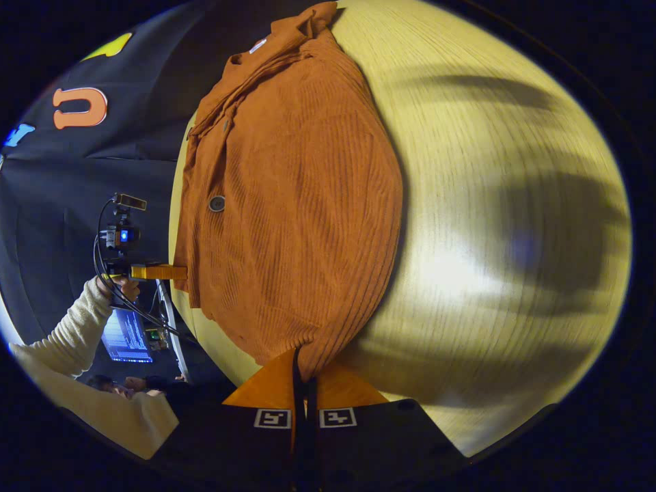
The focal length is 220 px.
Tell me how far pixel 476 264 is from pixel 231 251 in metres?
0.19

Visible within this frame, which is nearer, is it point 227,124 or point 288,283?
point 288,283

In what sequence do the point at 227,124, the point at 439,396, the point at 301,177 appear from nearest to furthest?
the point at 439,396, the point at 301,177, the point at 227,124

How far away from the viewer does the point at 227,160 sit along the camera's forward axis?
0.668 feet

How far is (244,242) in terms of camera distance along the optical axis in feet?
0.54

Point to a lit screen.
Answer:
(126, 336)

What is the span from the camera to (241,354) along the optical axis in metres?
0.21

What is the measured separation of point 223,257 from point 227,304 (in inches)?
2.13

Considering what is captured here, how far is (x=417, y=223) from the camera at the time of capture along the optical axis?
0.09m

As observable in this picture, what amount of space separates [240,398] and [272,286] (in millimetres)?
87

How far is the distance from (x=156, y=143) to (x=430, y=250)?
1.07 meters

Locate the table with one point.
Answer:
[501, 239]

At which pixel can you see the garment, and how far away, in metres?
(296, 205), 0.126 metres

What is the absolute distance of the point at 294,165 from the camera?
0.13 metres

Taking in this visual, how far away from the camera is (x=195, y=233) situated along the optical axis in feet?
0.90

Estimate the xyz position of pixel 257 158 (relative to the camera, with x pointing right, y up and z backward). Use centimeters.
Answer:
(-5.6, 8.3, -16.2)

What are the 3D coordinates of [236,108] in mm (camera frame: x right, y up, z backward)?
(-111, 204, -212)

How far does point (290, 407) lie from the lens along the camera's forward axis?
6.5 cm

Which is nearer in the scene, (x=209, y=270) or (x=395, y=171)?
(x=395, y=171)

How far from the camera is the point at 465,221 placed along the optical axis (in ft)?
0.24
